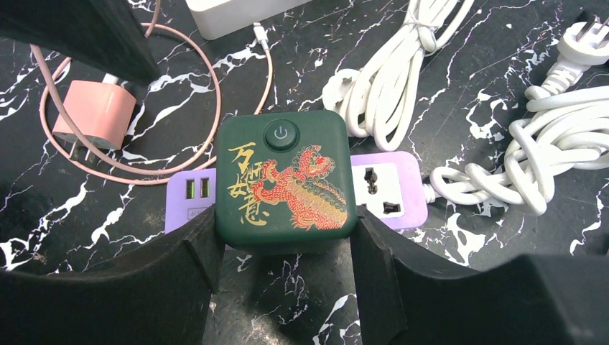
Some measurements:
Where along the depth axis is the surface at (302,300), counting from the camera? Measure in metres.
0.200 m
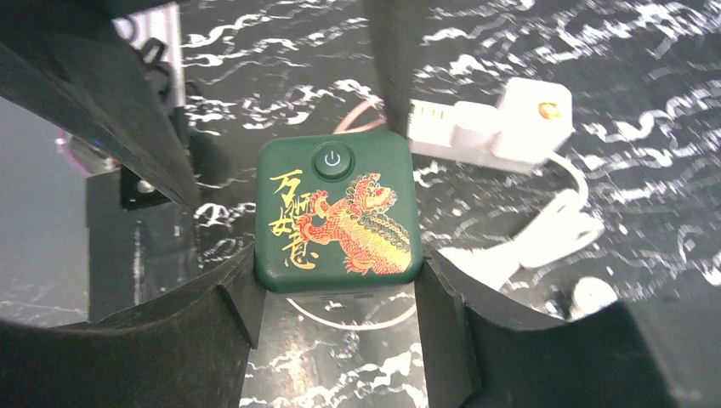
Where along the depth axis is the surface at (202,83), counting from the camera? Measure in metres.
0.472 m
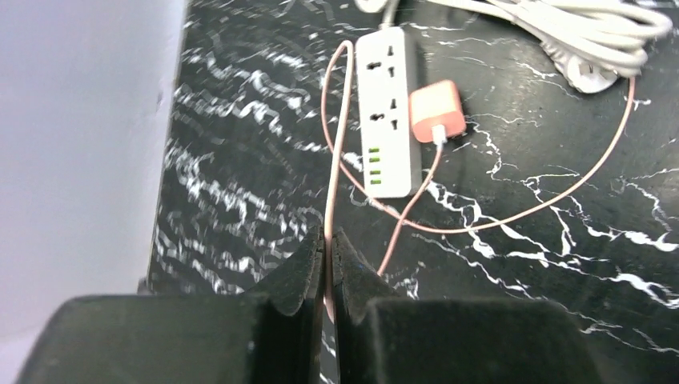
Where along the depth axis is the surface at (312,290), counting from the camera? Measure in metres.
0.084 m
